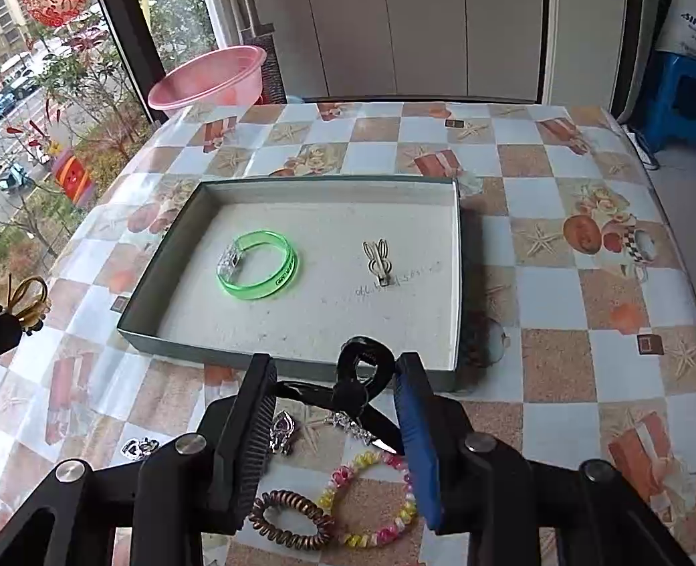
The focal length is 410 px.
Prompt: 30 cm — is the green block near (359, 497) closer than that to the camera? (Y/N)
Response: I'd need a view that shows the green block, and this one doesn't.

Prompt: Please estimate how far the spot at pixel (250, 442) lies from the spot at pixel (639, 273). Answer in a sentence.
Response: From the spot at pixel (250, 442) to the spot at pixel (639, 273) it is 38.9 cm.

